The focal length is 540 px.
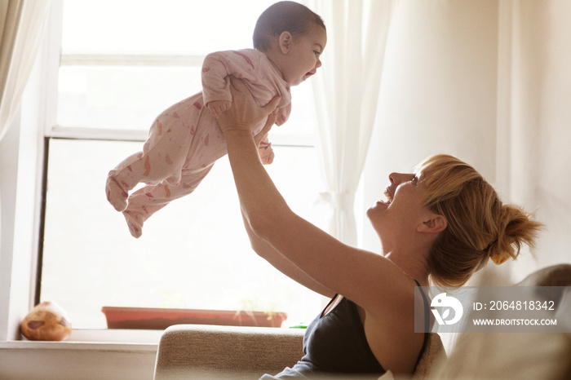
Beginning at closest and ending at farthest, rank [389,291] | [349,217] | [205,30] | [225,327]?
1. [389,291]
2. [225,327]
3. [349,217]
4. [205,30]

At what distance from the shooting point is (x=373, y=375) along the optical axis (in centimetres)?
132

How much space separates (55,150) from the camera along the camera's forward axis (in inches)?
115

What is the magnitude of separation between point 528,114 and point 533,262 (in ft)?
1.88

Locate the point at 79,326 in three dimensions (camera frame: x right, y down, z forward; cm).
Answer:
(-110, 73, 286)

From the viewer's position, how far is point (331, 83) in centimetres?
260

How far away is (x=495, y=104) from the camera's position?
248cm

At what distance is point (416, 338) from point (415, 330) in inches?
1.0

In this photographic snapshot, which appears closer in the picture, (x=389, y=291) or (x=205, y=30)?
(x=389, y=291)

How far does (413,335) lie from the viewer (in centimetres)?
129

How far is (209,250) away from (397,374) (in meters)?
1.74

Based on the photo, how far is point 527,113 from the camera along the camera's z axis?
6.84 ft

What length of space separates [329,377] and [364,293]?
9.8 inches

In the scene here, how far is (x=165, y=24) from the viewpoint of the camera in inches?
118

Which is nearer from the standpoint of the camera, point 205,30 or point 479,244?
point 479,244

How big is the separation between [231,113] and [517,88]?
1443mm

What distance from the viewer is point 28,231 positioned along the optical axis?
282 cm

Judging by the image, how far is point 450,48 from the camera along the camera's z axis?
8.48ft

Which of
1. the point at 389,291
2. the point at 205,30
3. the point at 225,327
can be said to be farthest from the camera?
the point at 205,30

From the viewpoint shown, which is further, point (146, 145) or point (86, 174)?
point (86, 174)

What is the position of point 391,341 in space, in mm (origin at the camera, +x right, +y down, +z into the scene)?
(252, 361, 1278)

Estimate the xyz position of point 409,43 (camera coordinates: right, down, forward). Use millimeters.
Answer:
(623, -733, 2686)

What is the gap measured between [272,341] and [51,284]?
154 centimetres
